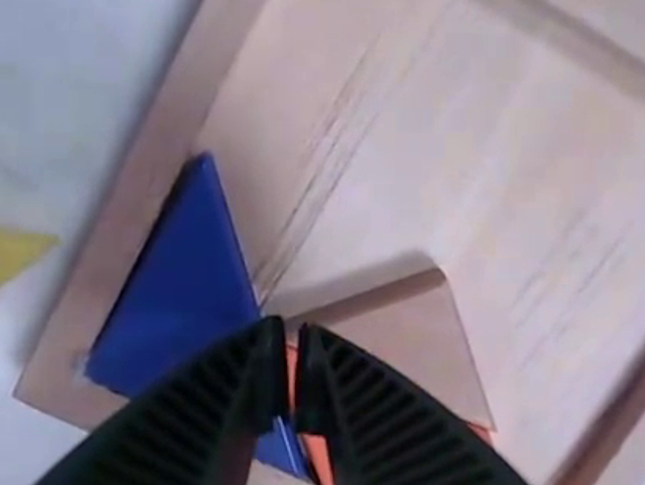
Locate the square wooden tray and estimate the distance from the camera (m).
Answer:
(556, 7), 0.130 m

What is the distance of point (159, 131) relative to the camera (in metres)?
0.132

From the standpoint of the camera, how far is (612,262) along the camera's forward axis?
14.2 cm

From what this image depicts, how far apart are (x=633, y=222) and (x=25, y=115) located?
0.119m

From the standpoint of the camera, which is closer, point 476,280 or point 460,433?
point 460,433

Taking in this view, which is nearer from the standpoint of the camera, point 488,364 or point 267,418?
point 267,418

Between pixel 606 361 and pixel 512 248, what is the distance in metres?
0.033

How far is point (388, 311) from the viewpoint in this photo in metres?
0.140

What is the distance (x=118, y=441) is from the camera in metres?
0.097

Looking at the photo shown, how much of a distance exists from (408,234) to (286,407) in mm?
41

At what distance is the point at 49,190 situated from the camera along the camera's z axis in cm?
13.7

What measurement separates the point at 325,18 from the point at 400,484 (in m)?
0.083

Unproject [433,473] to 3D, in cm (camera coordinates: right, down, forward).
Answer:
(1.4, 3.0, 9.1)

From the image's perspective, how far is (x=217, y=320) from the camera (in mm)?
137

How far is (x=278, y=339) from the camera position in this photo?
4.92 inches

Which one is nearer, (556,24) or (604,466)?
(556,24)

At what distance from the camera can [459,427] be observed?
0.100m

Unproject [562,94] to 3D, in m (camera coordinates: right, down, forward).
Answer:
(0.046, -0.028, 0.134)
